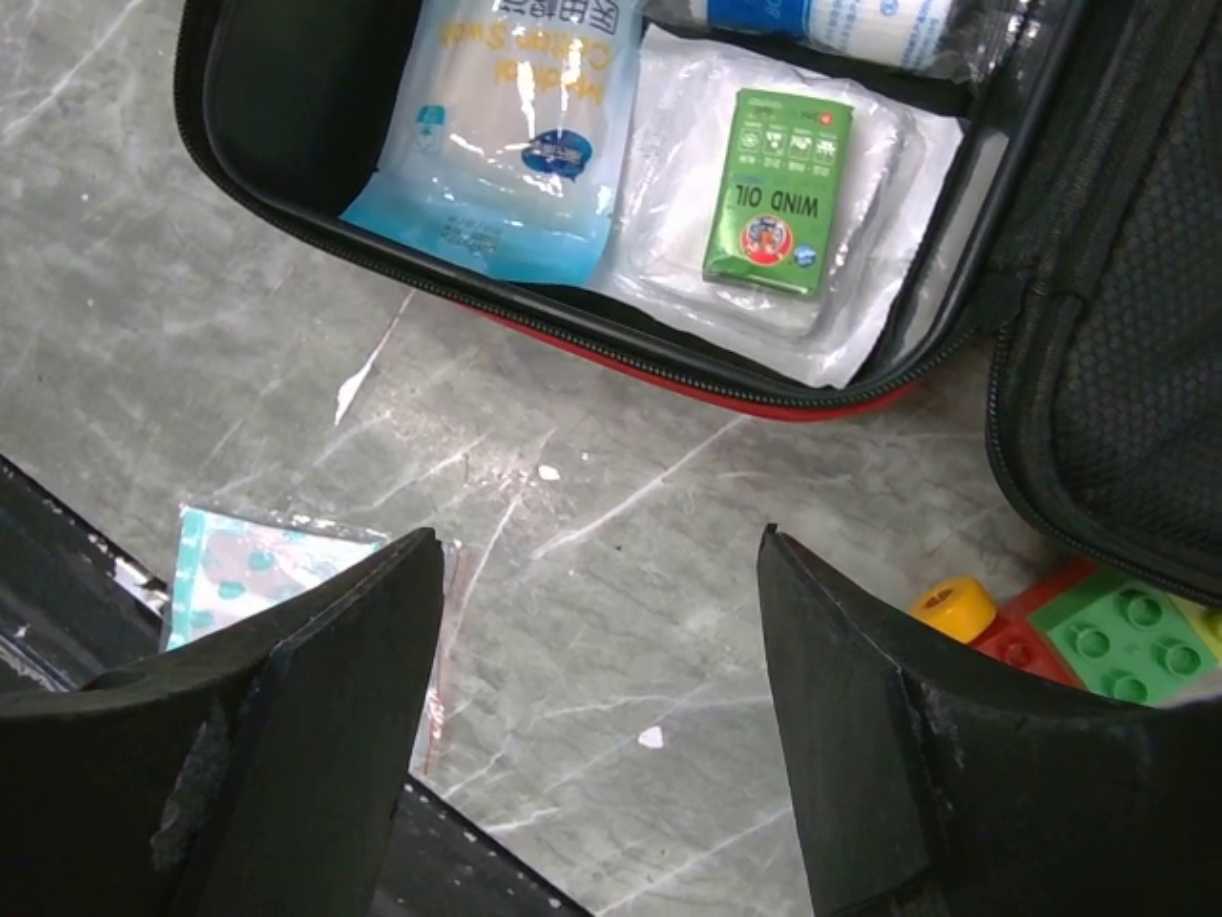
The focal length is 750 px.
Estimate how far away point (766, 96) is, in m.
0.225
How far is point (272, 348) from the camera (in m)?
0.303
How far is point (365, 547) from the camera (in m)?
0.298
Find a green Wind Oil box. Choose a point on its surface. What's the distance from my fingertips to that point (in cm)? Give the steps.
Where the fingertips would meet: pixel (598, 548), depth: about 14.9 cm
Green Wind Oil box: pixel (778, 190), depth: about 22.3 cm
Ahead = object depth - fingertip depth = 22.3 - 14.9 = 7.4 cm
Right of the fingertips: about 5.1 cm
Down from the fingertips: about -9.7 cm
Straight-line distance = sqrt(ahead^2 + right^2 + down^2) = sqrt(7.4^2 + 5.1^2 + (-9.7)^2) = 13.2 cm
